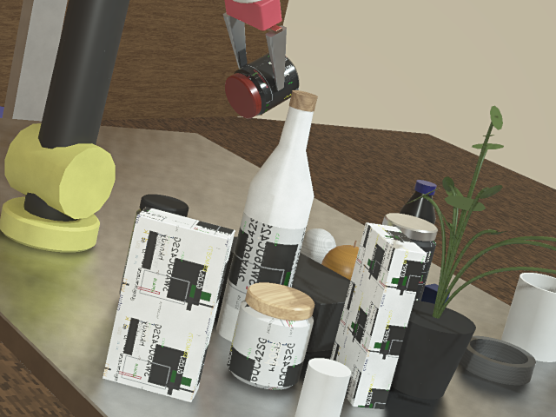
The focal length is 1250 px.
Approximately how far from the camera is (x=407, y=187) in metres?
6.187

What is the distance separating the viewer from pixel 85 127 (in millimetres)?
1624

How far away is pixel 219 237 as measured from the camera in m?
1.235

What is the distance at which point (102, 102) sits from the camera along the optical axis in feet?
5.368

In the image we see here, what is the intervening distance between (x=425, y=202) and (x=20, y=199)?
1.880 feet

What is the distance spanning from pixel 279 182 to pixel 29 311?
12.53 inches

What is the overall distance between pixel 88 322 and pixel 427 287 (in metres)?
0.555

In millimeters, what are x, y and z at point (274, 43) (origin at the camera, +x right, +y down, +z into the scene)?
(-6, -244, 1854)

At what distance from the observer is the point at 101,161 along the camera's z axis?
5.391 feet

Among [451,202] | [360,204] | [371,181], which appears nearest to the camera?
[451,202]

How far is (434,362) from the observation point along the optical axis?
1.418 m

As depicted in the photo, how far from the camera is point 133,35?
19.762ft

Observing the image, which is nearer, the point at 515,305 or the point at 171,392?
the point at 171,392

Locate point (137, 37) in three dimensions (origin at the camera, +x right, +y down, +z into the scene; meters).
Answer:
(-0.680, -0.827, 6.055)

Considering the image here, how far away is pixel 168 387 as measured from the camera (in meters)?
1.278

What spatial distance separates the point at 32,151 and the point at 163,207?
256 millimetres

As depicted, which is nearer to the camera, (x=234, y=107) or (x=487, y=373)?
(x=487, y=373)
